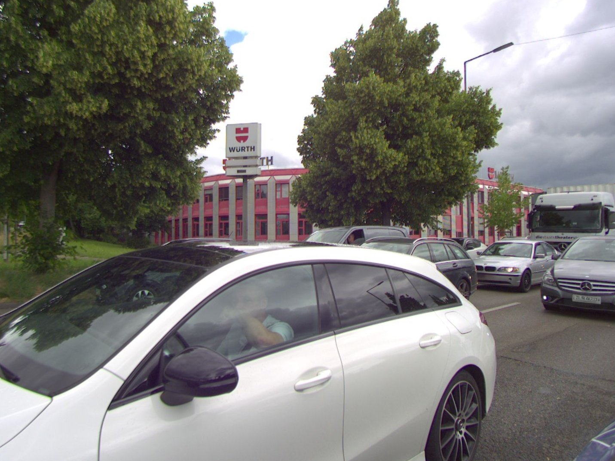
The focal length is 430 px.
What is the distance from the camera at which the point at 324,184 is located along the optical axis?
19.1 metres

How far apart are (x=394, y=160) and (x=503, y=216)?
16.6 meters

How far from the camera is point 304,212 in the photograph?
72.1 feet

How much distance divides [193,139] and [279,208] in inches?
1078

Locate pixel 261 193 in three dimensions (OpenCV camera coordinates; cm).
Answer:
(-446, -346, 4073)

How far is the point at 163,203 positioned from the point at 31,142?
4050mm

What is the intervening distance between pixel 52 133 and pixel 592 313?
510 inches

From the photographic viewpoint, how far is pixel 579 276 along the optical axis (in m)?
8.64

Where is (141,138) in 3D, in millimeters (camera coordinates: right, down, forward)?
(-4272, -2294, 10580)

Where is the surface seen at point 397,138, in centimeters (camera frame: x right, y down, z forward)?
(383, -381, 1884)

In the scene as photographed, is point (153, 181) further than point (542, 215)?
No

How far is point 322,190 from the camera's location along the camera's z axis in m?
19.2

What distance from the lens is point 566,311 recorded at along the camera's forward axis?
8929 millimetres

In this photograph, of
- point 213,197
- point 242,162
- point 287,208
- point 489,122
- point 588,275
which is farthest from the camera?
point 213,197

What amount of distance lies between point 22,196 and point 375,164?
11.8m

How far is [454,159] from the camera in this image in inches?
743

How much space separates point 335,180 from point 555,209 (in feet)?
31.4

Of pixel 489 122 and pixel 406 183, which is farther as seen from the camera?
pixel 489 122

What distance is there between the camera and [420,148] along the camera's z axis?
17.5 meters

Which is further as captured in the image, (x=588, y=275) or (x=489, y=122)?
(x=489, y=122)

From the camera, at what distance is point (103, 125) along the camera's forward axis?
8.88m

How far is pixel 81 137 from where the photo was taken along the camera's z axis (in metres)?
9.56

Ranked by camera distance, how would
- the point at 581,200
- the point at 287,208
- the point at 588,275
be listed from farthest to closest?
the point at 287,208 → the point at 581,200 → the point at 588,275
